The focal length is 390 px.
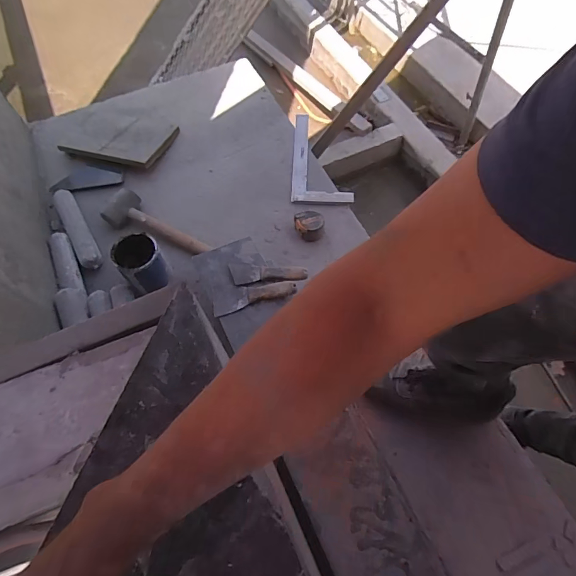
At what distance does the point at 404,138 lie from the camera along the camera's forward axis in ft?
6.828

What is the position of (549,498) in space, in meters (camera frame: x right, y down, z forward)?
(0.494, 0.398, 0.730)

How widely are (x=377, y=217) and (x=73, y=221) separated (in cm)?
158.4

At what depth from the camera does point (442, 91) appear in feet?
7.956

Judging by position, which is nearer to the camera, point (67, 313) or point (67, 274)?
point (67, 313)

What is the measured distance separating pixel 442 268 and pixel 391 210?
6.800ft

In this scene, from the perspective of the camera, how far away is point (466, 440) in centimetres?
78.1

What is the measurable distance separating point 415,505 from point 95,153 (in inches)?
46.76

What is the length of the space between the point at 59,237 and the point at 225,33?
5.626 ft

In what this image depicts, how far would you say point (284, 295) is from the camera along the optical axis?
0.826m

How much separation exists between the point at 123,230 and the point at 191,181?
0.789 ft

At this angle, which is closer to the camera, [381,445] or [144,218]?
[381,445]

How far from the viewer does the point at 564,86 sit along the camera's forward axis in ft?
0.491

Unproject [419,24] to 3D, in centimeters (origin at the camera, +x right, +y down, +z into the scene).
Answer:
(50.3, -100.8, 148.0)

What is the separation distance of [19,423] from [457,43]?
258.3 cm

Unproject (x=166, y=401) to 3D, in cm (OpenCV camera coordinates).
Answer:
(-12.7, 11.8, 40.3)

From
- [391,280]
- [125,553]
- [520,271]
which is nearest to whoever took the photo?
[520,271]

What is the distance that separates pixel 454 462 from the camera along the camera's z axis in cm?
76.4

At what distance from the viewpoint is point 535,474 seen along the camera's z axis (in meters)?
0.753

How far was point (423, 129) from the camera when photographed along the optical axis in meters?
2.175

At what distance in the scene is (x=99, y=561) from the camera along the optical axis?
0.758 feet

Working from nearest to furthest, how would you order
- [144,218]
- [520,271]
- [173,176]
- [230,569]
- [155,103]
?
[520,271]
[230,569]
[144,218]
[173,176]
[155,103]

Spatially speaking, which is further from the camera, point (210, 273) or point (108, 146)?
point (108, 146)
